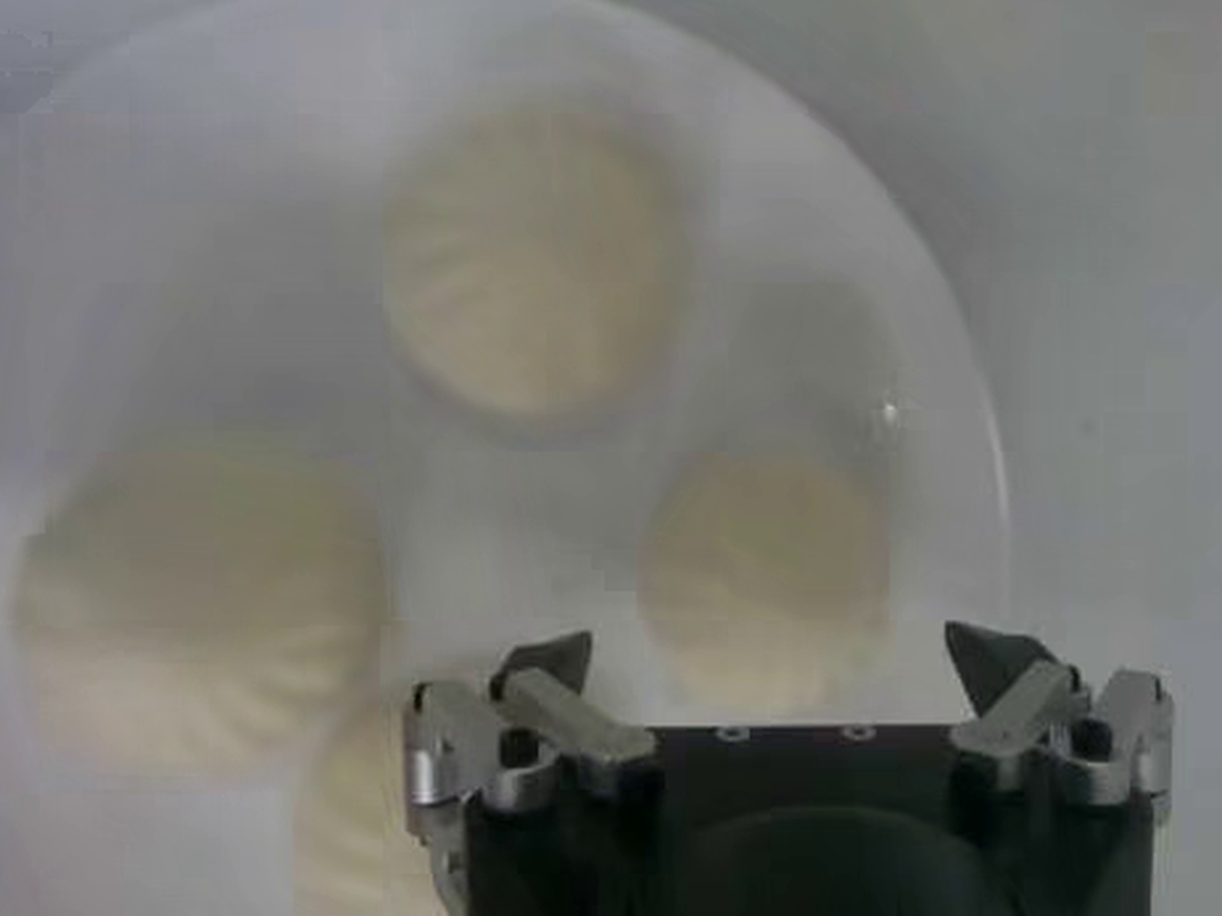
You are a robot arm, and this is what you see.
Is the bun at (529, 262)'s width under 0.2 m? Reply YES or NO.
YES
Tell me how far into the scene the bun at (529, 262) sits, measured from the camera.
249 mm
